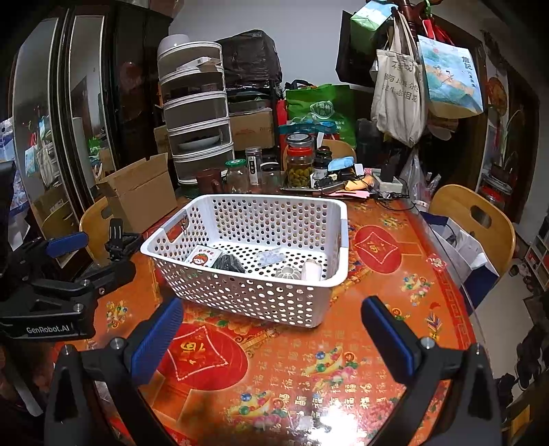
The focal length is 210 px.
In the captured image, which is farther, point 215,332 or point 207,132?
point 207,132

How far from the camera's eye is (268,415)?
0.193 metres

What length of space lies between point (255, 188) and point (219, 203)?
0.331m

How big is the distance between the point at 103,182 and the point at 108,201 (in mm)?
87

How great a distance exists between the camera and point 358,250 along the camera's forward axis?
1.433 feet

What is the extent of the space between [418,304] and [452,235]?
374 millimetres

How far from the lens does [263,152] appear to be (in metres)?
1.084

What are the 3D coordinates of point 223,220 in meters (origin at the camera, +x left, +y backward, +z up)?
(0.108, -0.460, 0.033)

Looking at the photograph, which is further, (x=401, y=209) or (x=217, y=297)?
(x=401, y=209)

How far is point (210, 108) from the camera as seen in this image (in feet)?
1.945

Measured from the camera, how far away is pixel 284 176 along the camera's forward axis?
771mm

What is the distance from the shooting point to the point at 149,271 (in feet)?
1.413

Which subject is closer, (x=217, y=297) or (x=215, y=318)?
(x=217, y=297)

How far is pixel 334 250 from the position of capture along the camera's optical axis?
37.4 centimetres

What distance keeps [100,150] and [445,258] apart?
222.7 centimetres

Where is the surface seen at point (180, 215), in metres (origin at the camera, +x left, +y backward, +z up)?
(0.176, -0.381, 0.039)

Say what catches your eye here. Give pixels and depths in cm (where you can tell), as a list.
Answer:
- small cartoon packet (203,258): 38.5 cm
- white perforated basket (338,240)
- white cylinder (312,269): 35.4 cm

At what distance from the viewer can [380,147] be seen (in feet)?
3.378
